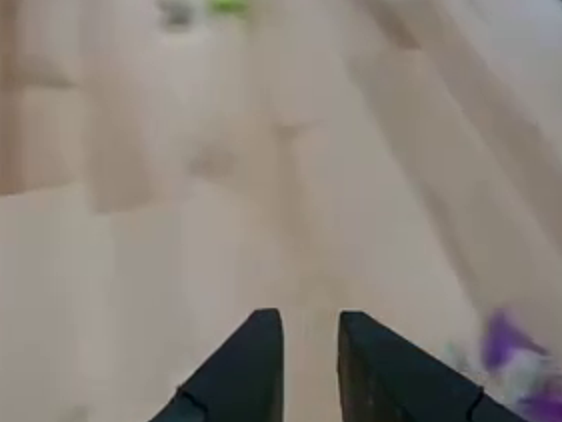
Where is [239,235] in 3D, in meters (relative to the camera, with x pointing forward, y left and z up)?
(0.259, 0.017, -0.010)

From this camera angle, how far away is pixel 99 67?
0.34 metres

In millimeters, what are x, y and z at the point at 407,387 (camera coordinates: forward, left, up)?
(77, -15, -21)

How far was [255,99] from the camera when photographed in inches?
12.49

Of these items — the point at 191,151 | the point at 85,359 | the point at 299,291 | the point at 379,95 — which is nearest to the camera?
the point at 85,359

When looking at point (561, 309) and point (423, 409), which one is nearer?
point (423, 409)

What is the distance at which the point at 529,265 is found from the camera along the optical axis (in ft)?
0.82

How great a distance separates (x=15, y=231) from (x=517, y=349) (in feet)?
0.64

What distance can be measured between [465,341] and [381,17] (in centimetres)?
20.8

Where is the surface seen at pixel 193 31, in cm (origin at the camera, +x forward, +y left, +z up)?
(35.7, 4.9, 9.9)

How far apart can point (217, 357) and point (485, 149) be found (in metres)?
0.24

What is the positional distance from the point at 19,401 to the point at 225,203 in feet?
0.36

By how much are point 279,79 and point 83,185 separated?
0.11 meters

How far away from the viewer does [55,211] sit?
26.7 cm

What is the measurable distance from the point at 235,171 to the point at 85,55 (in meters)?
0.12

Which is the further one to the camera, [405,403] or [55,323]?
[55,323]

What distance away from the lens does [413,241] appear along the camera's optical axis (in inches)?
10.15

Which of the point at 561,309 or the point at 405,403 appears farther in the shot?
the point at 561,309

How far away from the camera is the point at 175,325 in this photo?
231 mm

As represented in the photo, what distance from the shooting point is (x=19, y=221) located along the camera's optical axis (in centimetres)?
26.3

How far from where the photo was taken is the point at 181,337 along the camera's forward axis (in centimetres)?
22.7

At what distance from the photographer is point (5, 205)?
0.883ft

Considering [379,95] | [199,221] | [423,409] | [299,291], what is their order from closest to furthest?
1. [423,409]
2. [299,291]
3. [199,221]
4. [379,95]
